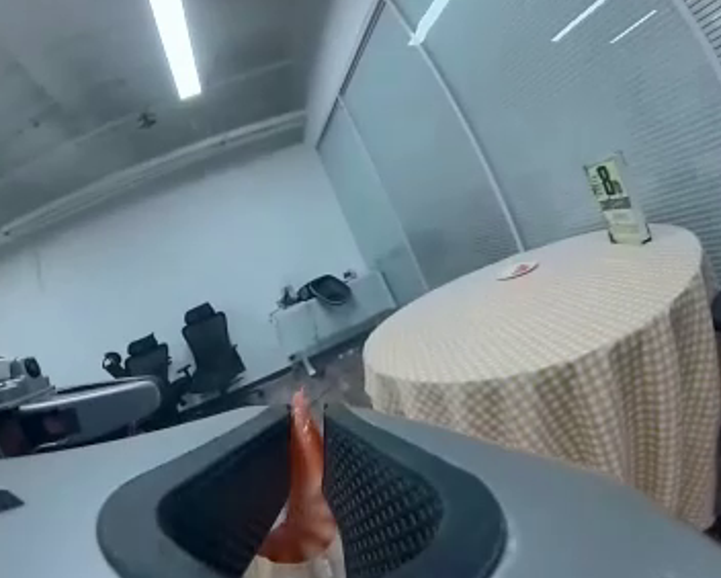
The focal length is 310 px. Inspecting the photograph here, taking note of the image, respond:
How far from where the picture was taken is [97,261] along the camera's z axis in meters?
2.792

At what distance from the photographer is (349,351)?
3489 millimetres

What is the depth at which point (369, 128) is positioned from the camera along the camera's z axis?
2.296m

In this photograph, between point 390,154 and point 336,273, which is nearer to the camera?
point 390,154

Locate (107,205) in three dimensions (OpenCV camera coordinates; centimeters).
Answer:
(-299.8, -94.3, 284.8)

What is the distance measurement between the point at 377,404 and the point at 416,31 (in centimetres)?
184.9

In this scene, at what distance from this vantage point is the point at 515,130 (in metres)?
1.283

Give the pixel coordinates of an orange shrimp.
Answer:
[304, 494]

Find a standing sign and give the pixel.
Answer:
(611, 199)

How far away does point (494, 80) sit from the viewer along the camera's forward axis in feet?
4.013

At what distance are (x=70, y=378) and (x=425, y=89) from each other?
445.9cm

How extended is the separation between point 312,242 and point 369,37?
227.0cm

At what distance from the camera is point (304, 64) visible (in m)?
2.641

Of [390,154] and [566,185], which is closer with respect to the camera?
[566,185]

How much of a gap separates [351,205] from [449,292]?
2.266 metres

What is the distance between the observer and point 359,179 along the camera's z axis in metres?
2.836

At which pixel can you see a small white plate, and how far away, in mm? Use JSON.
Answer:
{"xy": [523, 269], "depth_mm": 1057}

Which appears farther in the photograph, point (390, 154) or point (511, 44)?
point (390, 154)

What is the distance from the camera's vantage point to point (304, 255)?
3526 millimetres

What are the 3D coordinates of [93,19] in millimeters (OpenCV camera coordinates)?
(-2202, -2283, 1425)
